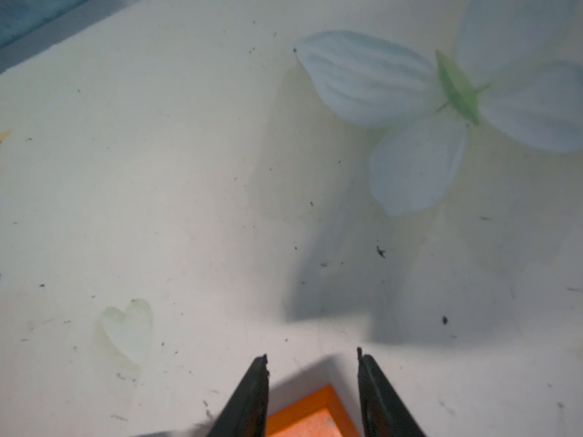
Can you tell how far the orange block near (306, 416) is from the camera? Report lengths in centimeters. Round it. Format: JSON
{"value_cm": 10}
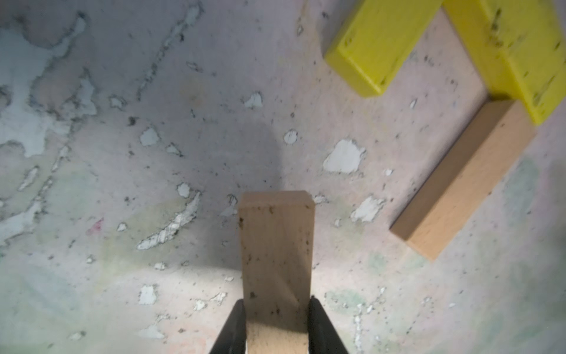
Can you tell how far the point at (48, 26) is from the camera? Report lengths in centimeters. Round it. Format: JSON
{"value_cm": 7}
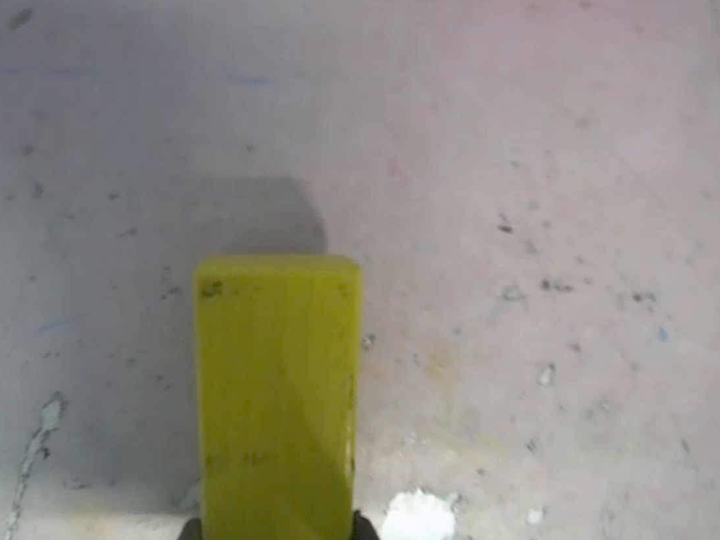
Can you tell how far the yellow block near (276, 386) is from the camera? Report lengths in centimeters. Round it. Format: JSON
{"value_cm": 7}
